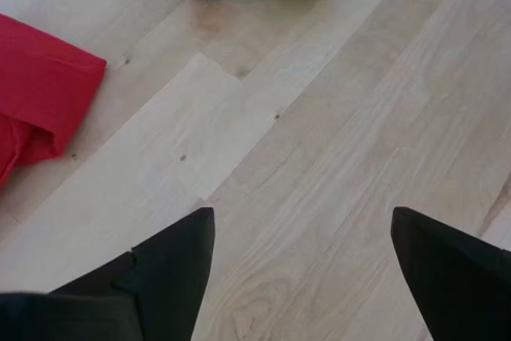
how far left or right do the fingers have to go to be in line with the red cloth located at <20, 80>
Roughly 187 mm left.
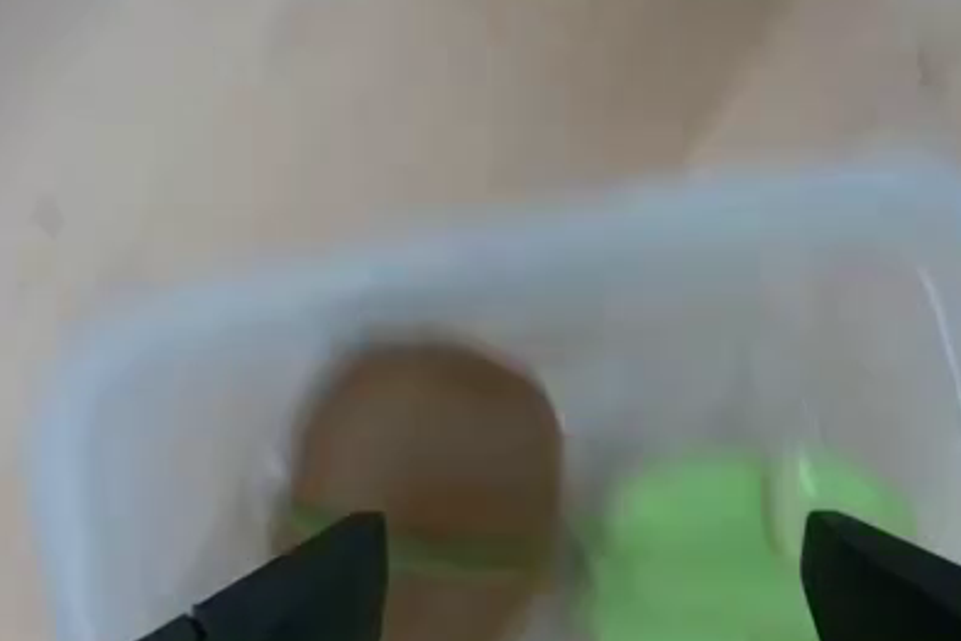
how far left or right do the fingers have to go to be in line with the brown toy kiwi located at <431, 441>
Roughly 27 mm left.
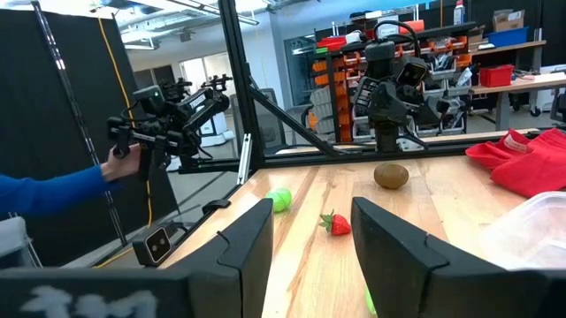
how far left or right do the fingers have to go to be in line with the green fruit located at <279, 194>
Roughly 19 mm left.
